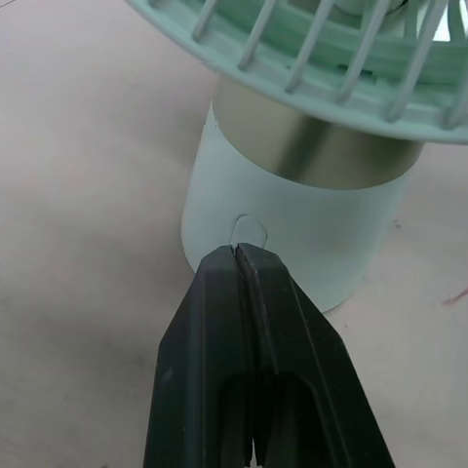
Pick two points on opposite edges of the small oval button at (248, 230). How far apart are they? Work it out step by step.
True size: about 1.0 cm
Edge pixels: (233, 230), (266, 231)
Size in the image = sqrt((266 - 233)^2 + (231 - 230)^2) = 33 px
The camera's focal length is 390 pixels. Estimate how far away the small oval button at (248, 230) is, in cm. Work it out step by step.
Depth = focal length * true size / size in the image = 390 * 1.0 / 33 = 11.8 cm
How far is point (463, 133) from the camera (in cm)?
6.6
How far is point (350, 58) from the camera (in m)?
0.071
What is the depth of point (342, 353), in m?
0.063
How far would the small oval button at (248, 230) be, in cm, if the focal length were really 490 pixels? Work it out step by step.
Depth = focal length * true size / size in the image = 490 * 1.0 / 33 = 14.8 cm
